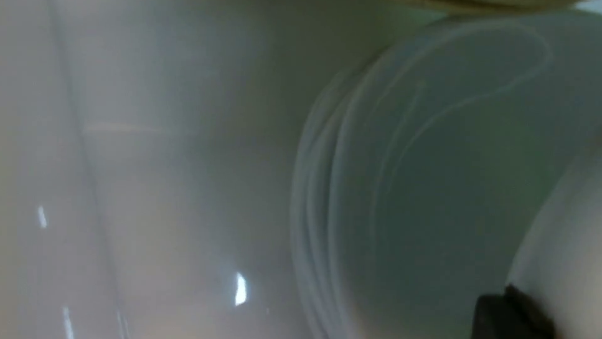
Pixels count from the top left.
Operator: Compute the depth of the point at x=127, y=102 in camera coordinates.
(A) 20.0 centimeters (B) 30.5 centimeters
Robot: A
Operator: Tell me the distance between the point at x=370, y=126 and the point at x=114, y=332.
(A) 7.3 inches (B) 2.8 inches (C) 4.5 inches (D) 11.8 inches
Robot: C
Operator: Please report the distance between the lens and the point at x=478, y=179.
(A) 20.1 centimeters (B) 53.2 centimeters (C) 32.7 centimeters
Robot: A
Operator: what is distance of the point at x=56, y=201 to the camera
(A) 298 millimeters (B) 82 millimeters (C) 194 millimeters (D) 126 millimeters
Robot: C
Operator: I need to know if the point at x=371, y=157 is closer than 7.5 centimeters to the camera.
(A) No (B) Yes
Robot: A
